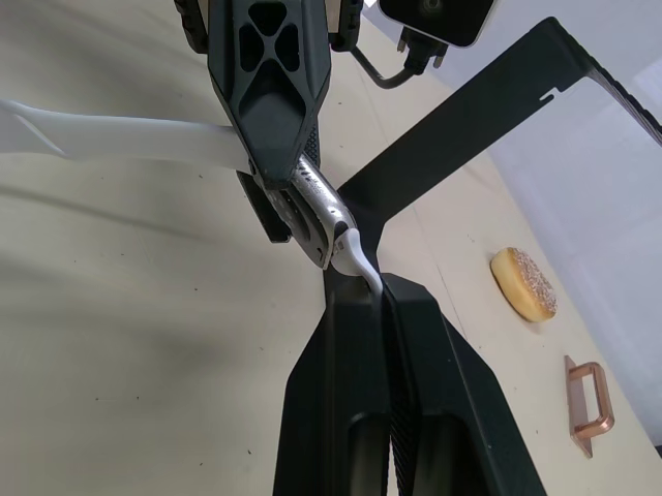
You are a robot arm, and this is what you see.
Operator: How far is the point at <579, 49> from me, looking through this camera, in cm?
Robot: 19.2
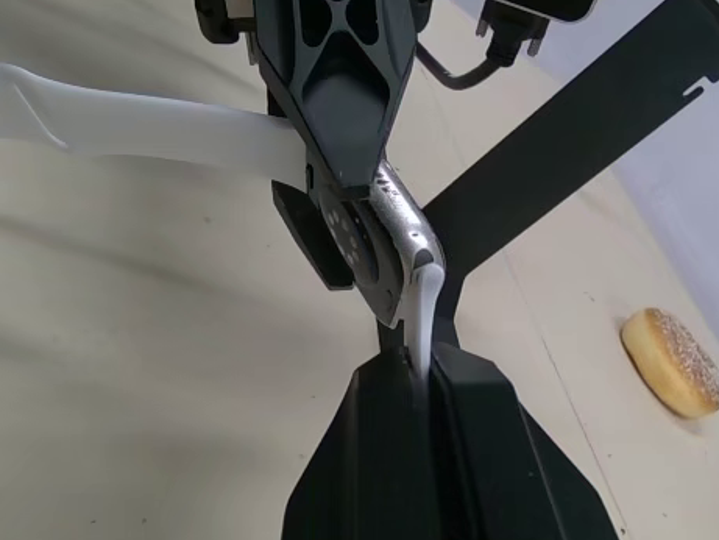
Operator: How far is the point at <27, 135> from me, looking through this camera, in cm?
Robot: 10.6
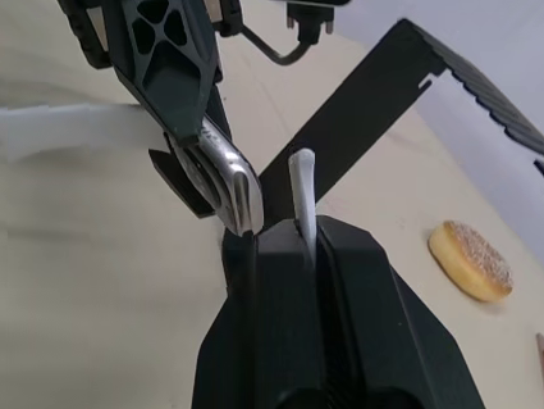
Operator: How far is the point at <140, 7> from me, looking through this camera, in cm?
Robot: 12.9
